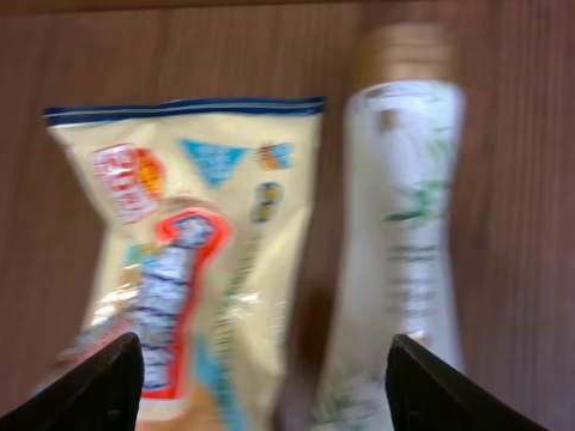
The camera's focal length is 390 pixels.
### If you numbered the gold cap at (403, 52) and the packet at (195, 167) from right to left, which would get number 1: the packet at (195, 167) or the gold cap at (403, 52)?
the gold cap

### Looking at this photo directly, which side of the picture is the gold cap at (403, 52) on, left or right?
right

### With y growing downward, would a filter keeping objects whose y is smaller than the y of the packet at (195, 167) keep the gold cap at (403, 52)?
yes

